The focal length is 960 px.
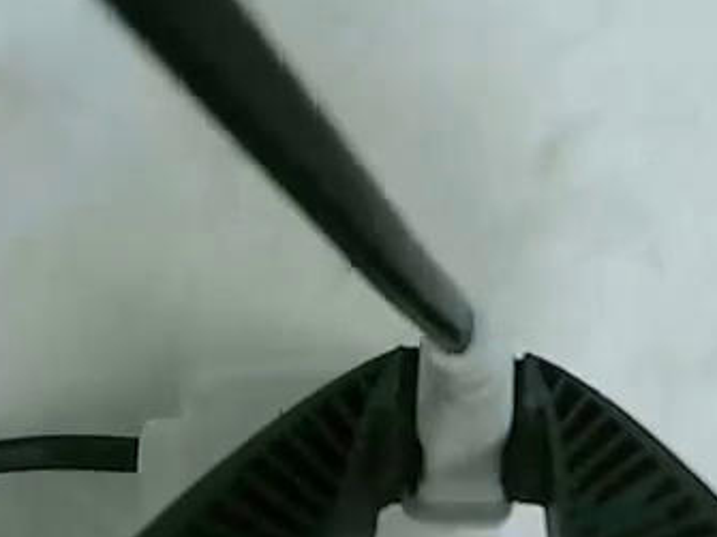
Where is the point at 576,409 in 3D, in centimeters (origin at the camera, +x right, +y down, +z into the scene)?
(2.7, 1.7, 11.6)

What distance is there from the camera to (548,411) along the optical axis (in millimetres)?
118

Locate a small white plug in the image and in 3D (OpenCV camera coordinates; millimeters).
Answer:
(456, 435), at (13, 22, 124)

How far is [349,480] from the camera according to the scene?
0.354ft

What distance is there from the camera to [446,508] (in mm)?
128

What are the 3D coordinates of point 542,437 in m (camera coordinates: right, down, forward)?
(0.022, 0.021, 0.117)

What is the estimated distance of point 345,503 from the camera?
10.6 centimetres

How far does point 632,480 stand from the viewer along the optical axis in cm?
10.3

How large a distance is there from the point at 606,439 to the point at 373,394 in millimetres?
30

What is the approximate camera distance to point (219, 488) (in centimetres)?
10.3

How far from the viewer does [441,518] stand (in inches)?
5.08

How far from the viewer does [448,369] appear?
123mm
